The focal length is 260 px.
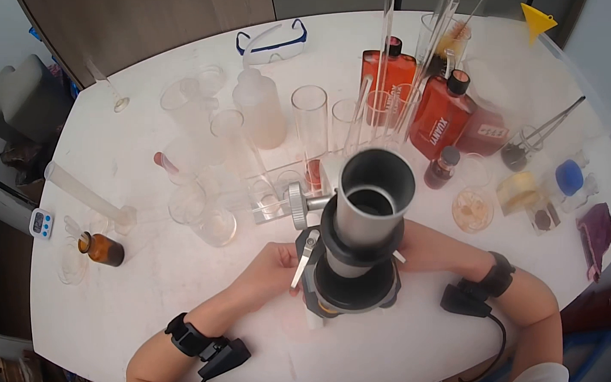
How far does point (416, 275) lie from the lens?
284mm

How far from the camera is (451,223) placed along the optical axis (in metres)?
0.332

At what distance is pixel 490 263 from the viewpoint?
227 millimetres

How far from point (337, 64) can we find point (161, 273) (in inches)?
19.91

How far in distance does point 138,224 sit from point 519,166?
64.9 cm

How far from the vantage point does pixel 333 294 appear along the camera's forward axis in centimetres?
17.4

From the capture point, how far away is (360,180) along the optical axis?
359 mm

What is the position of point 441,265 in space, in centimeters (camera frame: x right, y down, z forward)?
(13.8, 7.7, 23.6)

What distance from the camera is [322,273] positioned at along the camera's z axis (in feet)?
0.613

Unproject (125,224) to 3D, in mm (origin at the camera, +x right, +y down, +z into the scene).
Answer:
(-300, 60, 365)

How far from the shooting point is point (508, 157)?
35.2 cm

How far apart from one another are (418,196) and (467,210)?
0.266 ft

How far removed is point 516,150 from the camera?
0.352 meters

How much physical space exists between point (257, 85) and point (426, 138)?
25.0cm

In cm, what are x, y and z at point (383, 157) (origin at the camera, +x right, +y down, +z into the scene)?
(11.0, -4.6, 35.8)

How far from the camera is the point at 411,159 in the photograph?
379 mm

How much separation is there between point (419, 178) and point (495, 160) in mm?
153
